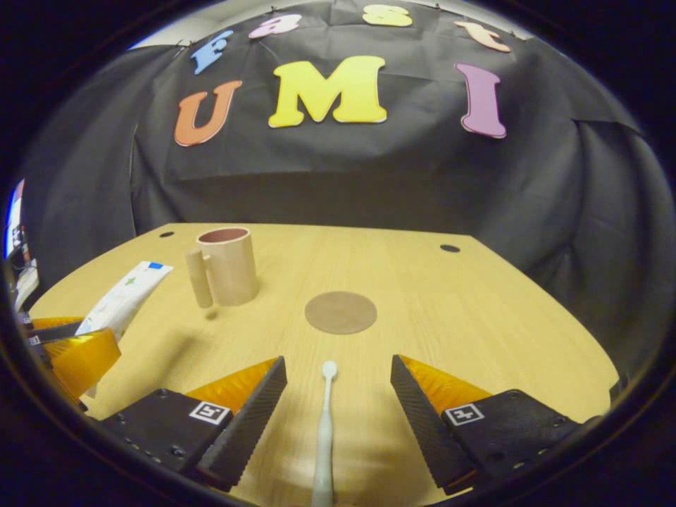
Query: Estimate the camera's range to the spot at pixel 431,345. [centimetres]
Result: 22.9 centimetres
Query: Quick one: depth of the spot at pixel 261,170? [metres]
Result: 0.637 metres
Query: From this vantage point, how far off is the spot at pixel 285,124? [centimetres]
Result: 57.2 centimetres
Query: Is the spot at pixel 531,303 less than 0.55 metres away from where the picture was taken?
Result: yes
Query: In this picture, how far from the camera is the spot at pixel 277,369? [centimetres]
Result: 12.4 centimetres
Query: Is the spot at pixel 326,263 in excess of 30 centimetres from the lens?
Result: yes
